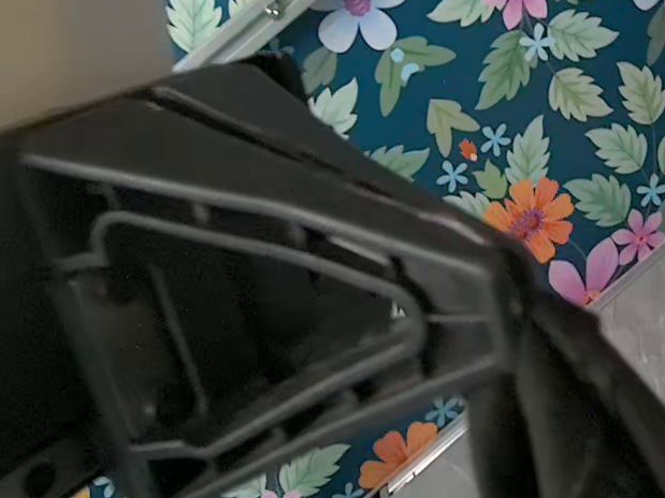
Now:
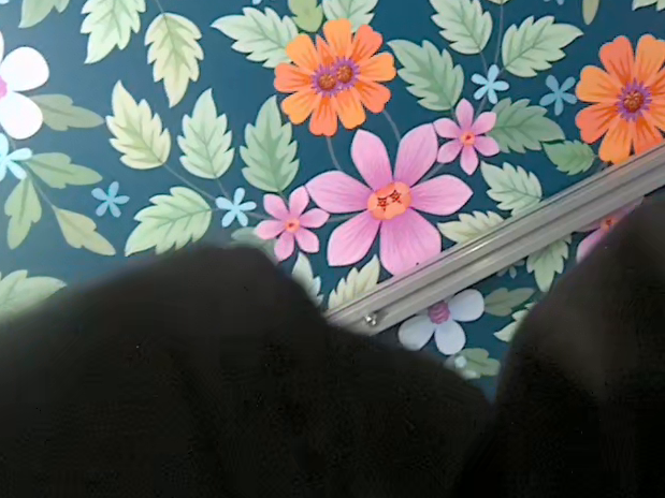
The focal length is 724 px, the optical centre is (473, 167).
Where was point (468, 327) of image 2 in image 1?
[396, 14]
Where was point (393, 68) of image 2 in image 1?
out of view
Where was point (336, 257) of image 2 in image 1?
out of view
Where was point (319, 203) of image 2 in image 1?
out of view
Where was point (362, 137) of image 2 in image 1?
out of view
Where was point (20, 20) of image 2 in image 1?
out of view
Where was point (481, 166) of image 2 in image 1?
out of view
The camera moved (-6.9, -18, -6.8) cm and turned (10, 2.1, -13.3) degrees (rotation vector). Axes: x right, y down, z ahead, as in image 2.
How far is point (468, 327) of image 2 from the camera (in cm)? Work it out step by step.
Same point in image 1: (396, 14)
Lens distortion: small, but non-square pixels can throw off triangulation
Depth ≈ 72.1 cm
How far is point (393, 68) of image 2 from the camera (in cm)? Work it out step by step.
Same point in image 1: out of view, so can't triangulate
Depth ≈ 65.0 cm
